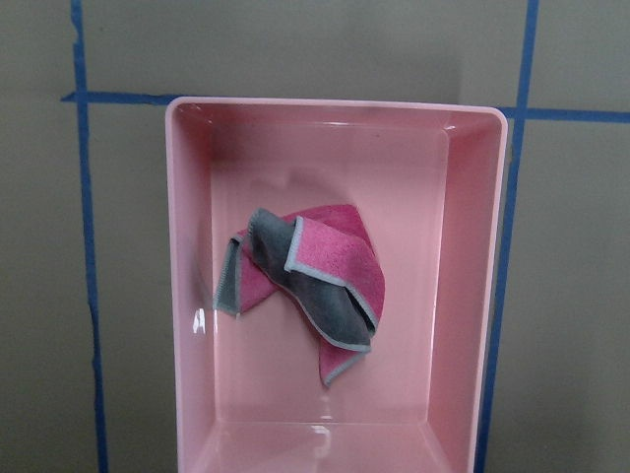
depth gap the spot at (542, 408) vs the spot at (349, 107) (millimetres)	148
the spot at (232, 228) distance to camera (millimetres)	437
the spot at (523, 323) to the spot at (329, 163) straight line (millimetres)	258
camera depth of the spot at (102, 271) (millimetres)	443
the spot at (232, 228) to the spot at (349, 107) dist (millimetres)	170
